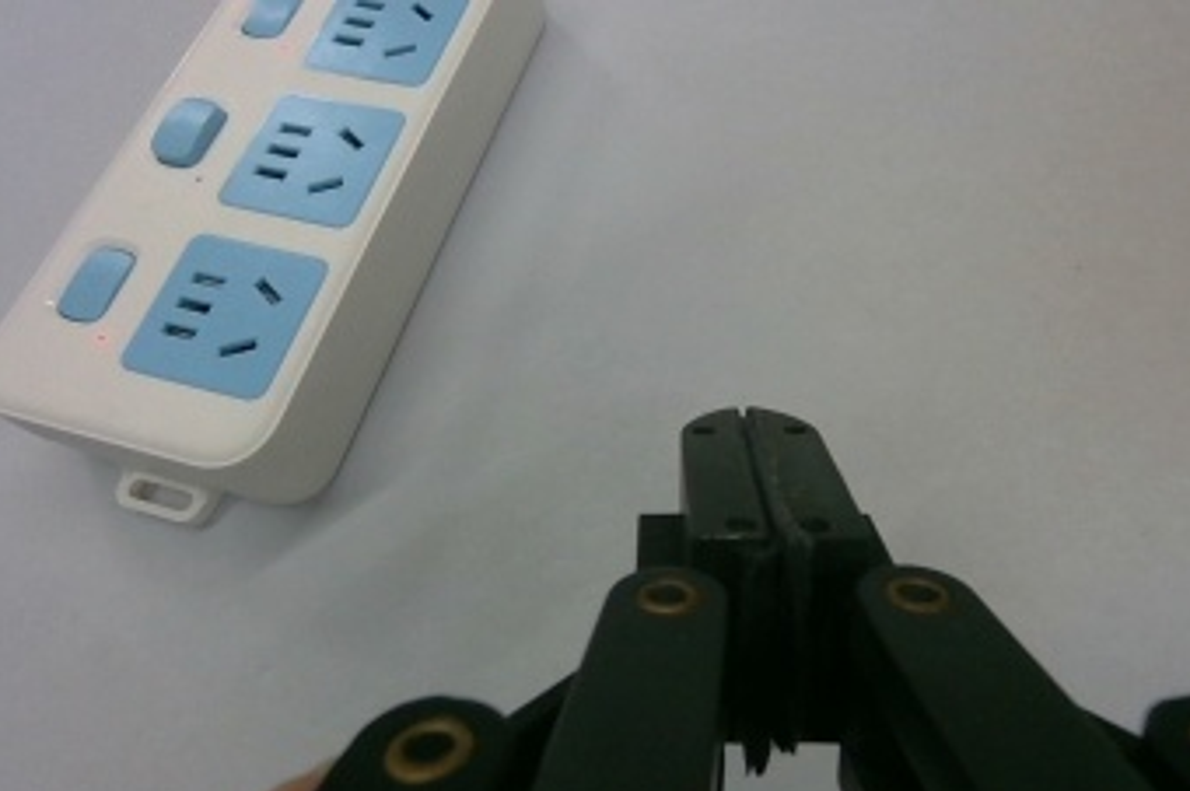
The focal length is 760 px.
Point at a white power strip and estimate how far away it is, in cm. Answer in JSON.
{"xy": [190, 348], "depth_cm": 15.6}
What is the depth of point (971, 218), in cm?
19.6
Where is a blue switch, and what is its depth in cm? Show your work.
Location: (190, 127)
Edges: (161, 160), (215, 106)
Size in pixels = sqrt((215 - 161)**2 + (160 - 106)**2) = 76 px
Physical size ~ 1.8 cm
Distance = focal length * physical size / size in pixels = 760 * 1.8 / 76 = 18.0 cm
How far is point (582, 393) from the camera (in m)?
0.181
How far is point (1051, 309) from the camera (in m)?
0.184
